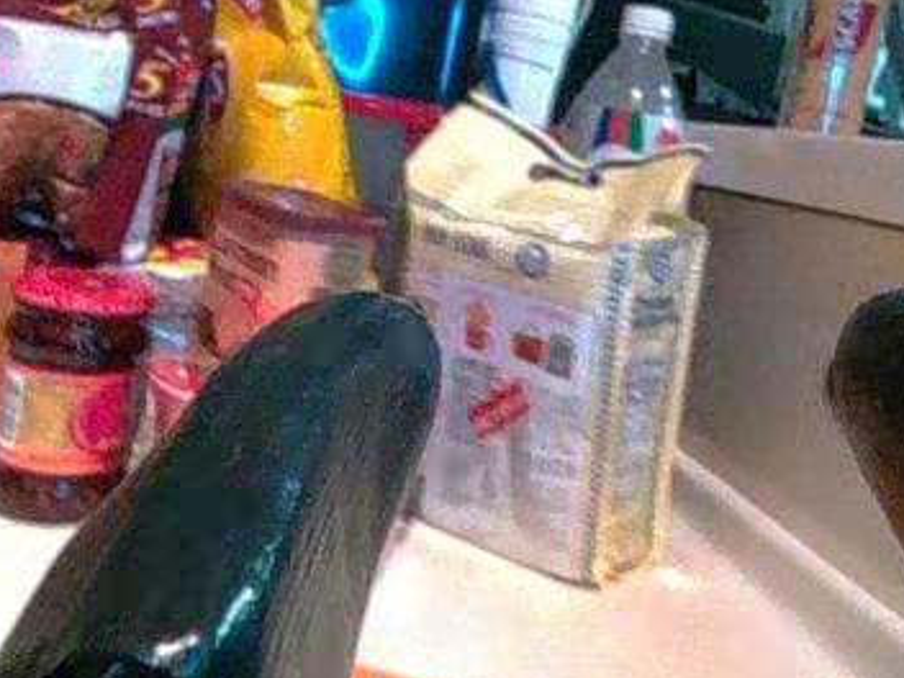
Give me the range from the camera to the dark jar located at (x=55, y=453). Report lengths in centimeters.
44.3

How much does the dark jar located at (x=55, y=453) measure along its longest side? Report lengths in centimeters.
11.0

